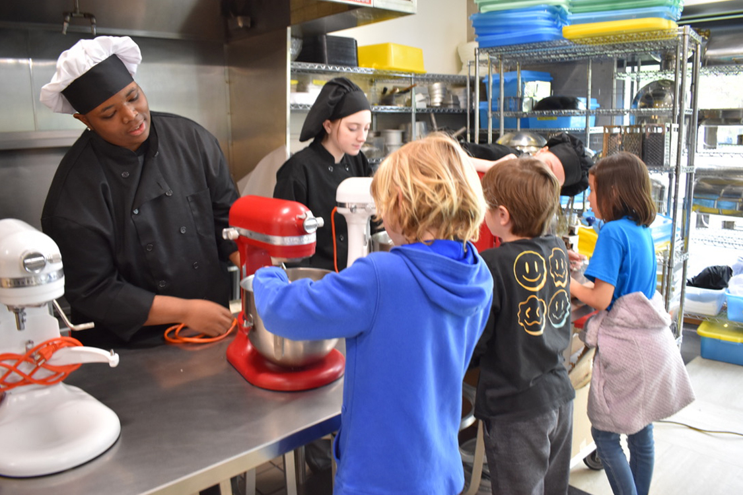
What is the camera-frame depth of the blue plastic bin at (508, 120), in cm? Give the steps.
Opposite edges: (479, 118), (530, 118)
Physical size across the line of sight: about 40.9 cm
Apparent size = 530 - 479 = 51 px
Focal length: about 590 px
Distance = focal length * physical size / apparent size = 590 * 40.9 / 51 = 473.2 cm
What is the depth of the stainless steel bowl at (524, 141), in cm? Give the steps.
Opposite edges: (496, 142), (546, 141)
Physical size across the line of sight: about 25.5 cm
Apparent size = sqrt((546 - 496)^2 + (142 - 141)^2) = 50 px
Distance = focal length * physical size / apparent size = 590 * 25.5 / 50 = 300.9 cm
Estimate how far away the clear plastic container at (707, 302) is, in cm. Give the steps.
Opposite edges: (684, 297), (725, 302)
Physical size across the line of sight: about 29.0 cm
Apparent size = sqrt((725 - 684)^2 + (302 - 297)^2) = 41 px
Distance = focal length * physical size / apparent size = 590 * 29.0 / 41 = 417.3 cm
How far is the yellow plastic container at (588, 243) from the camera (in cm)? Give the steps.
Opposite edges: (587, 226), (587, 257)
Physical size across the line of sight: about 14.7 cm
Apparent size = 257 - 226 = 31 px
Distance = focal length * physical size / apparent size = 590 * 14.7 / 31 = 279.8 cm
